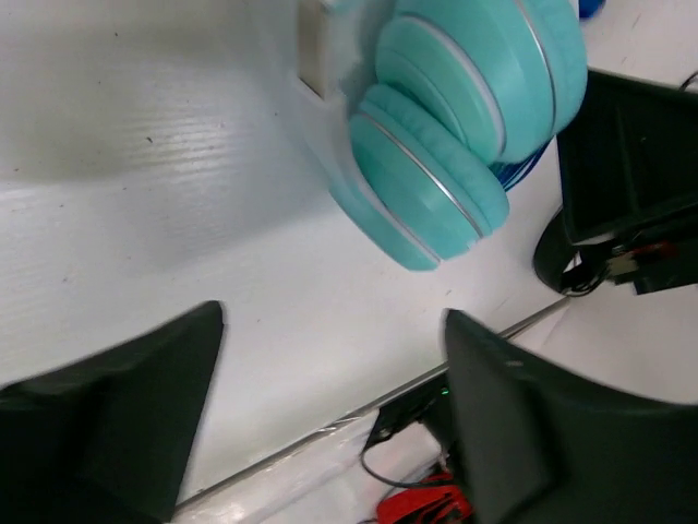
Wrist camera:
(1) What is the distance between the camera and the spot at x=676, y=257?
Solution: 16.2 centimetres
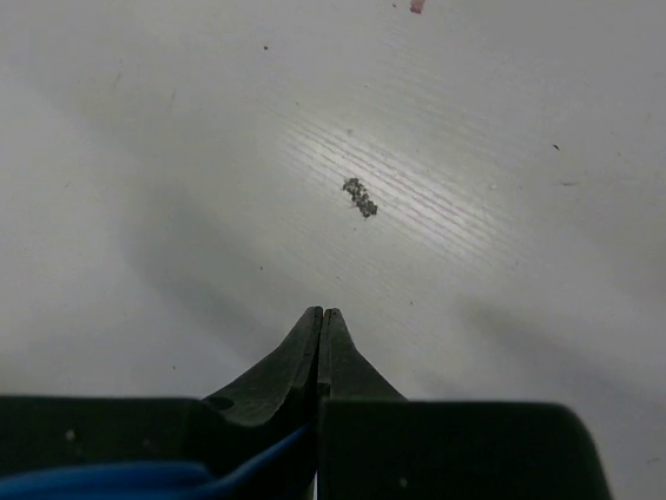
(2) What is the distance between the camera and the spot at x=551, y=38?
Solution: 23.9 centimetres
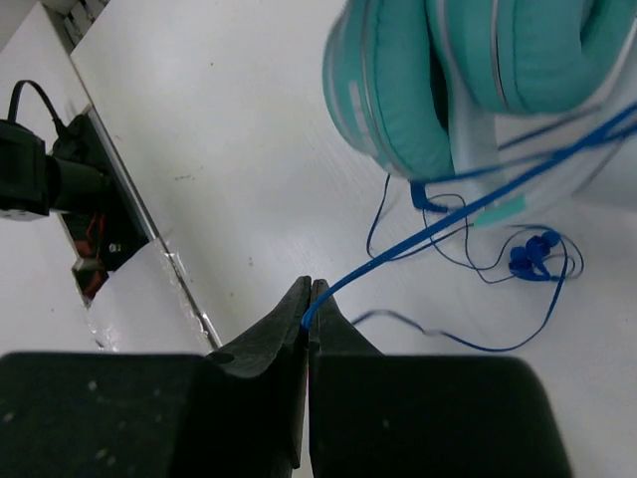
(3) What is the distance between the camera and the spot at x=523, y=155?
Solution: 29.3 centimetres
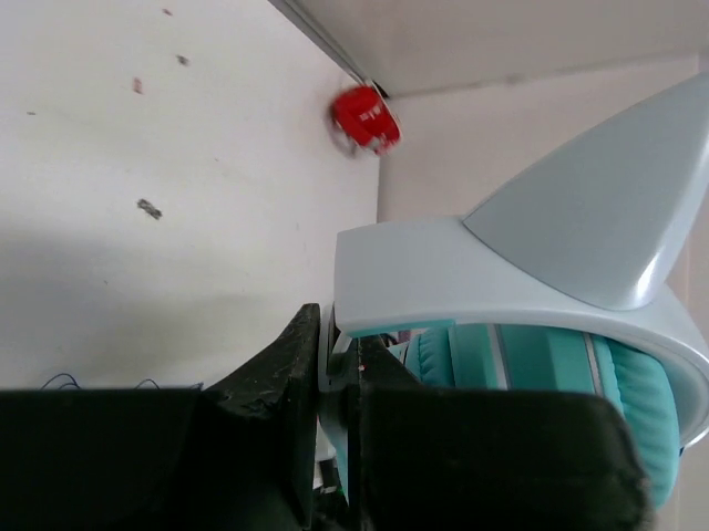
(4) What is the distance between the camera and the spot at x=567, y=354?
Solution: 10.6 centimetres
